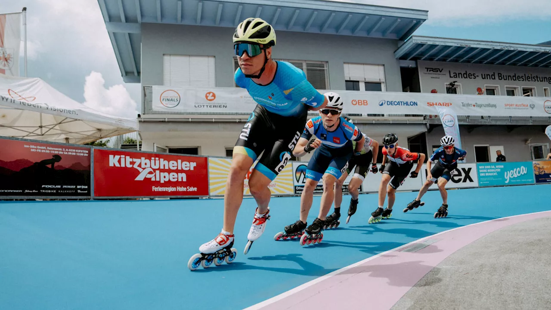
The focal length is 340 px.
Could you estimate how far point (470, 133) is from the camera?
837 inches

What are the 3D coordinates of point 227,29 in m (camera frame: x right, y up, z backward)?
(-2.49, 6.54, -17.66)

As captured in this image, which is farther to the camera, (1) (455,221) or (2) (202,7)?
(2) (202,7)

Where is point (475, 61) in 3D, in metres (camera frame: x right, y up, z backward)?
(12.73, 5.97, -21.69)

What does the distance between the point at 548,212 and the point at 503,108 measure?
44.3 ft

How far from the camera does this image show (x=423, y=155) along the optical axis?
8.21 meters

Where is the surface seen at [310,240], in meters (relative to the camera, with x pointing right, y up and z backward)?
(0.47, -1.15, -4.54)

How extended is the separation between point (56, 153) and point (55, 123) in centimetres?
599

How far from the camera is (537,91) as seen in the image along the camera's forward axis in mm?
23250

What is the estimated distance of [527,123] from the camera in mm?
20016

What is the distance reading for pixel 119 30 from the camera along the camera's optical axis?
16.7m

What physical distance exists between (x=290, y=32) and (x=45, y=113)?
40.7 feet

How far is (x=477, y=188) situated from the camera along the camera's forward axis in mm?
15102

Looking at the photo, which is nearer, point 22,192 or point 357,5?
point 22,192

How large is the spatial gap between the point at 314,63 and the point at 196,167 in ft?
34.0

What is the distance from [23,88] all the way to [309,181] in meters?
11.4

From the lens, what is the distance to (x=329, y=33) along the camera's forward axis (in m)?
18.9

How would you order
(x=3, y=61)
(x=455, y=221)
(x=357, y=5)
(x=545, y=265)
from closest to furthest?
1. (x=545, y=265)
2. (x=455, y=221)
3. (x=3, y=61)
4. (x=357, y=5)

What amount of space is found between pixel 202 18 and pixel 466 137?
674 inches

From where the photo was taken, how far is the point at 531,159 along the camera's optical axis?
2245cm

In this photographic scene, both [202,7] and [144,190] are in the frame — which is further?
[202,7]

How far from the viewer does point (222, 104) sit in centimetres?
1497

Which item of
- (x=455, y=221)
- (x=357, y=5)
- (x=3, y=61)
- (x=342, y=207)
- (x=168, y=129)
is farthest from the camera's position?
(x=357, y=5)
